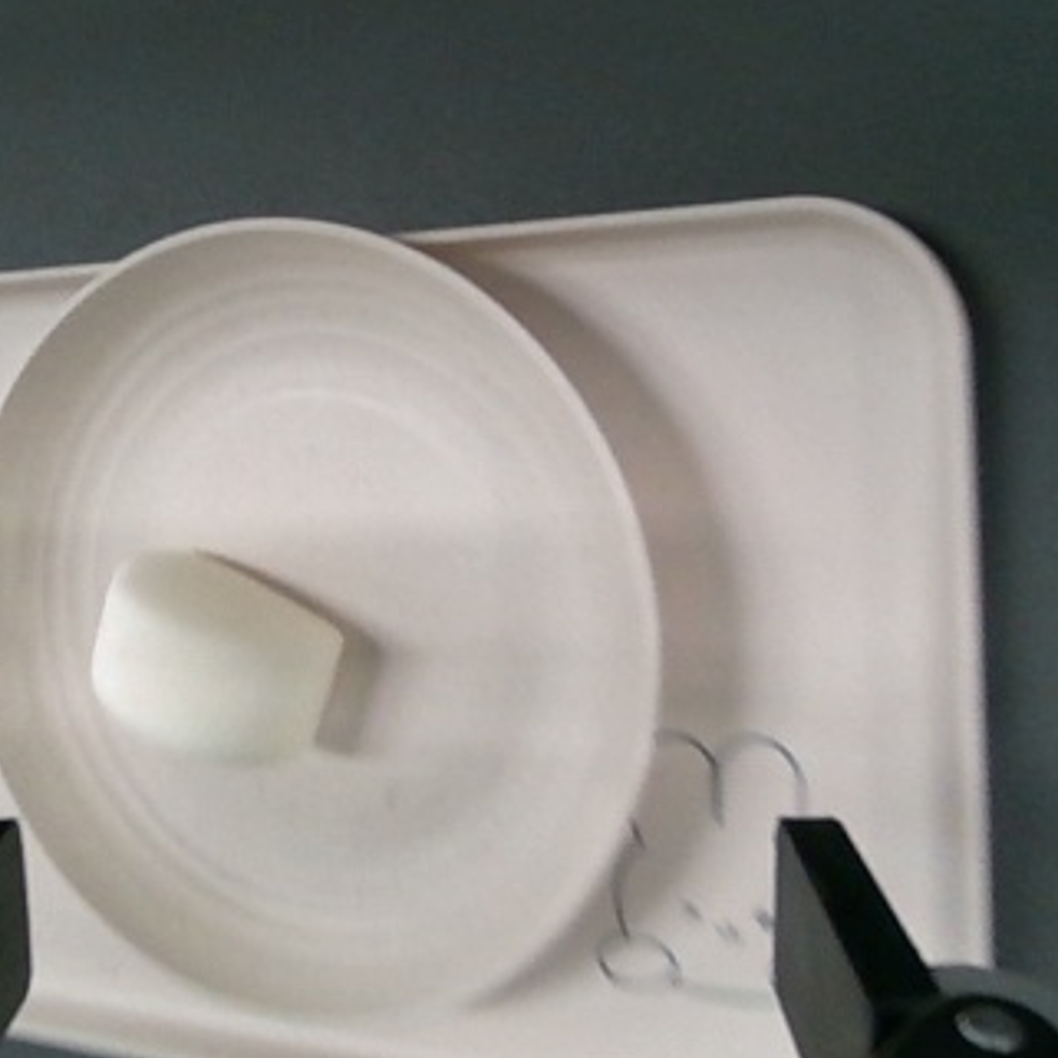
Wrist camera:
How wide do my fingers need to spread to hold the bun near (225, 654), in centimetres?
6 cm.
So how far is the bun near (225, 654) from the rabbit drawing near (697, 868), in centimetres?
13 cm.
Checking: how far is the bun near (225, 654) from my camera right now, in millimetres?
325 mm.
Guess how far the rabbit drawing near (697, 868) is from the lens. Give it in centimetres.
29 cm.
